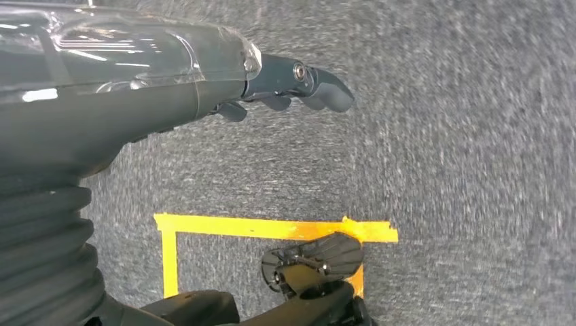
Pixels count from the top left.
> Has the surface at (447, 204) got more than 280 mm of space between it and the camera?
yes
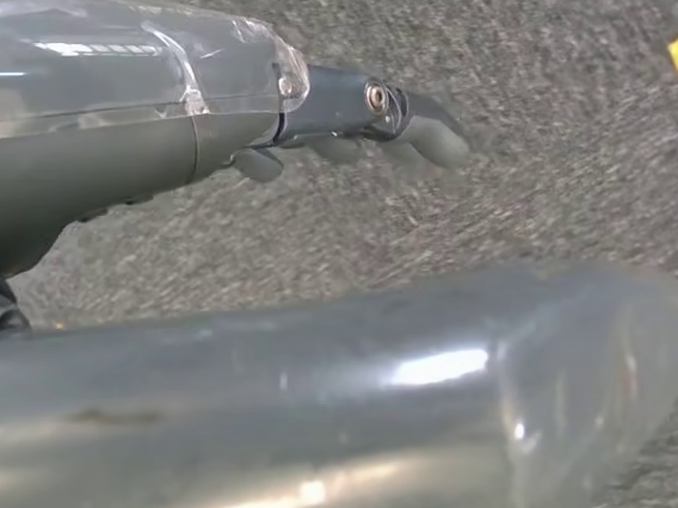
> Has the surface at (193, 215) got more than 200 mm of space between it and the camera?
yes
